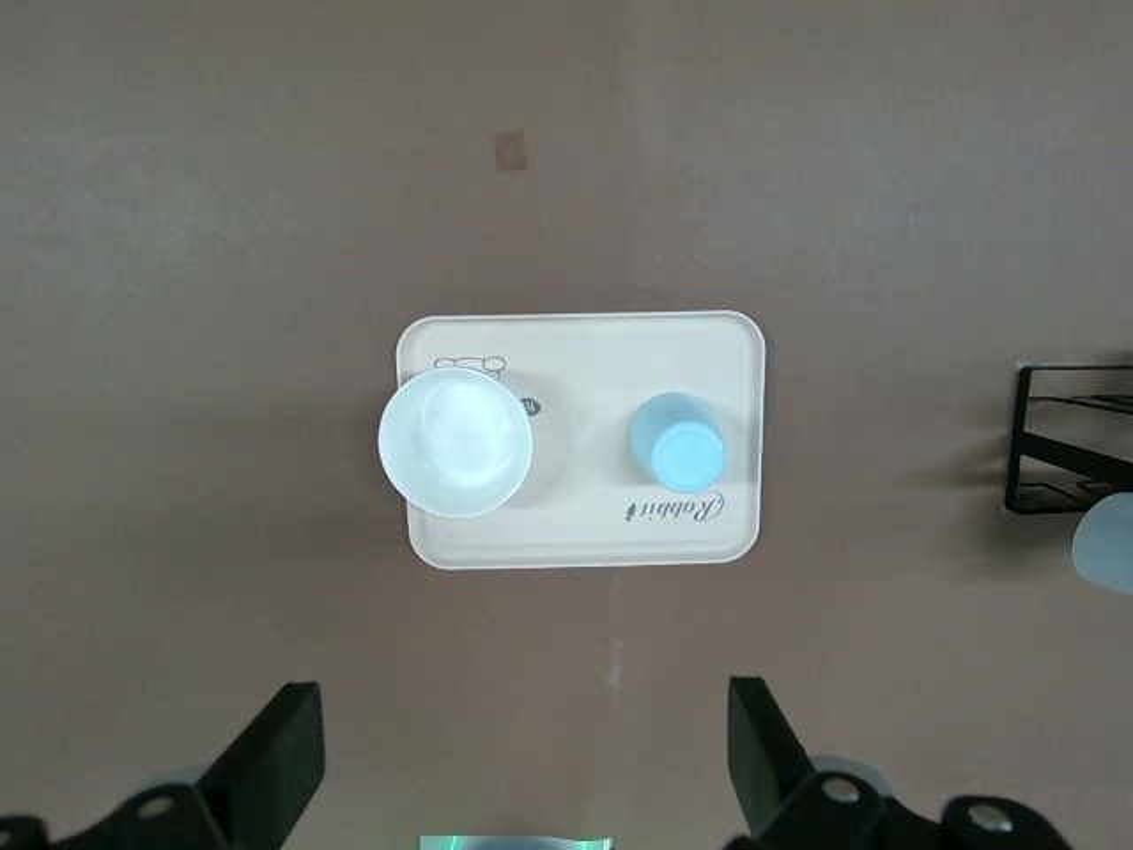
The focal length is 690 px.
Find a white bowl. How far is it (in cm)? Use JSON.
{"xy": [455, 441], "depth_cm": 57.4}
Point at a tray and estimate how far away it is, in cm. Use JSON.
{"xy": [585, 532], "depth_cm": 60.7}
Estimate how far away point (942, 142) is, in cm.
54.4
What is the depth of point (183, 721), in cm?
64.1
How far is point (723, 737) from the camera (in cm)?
65.1
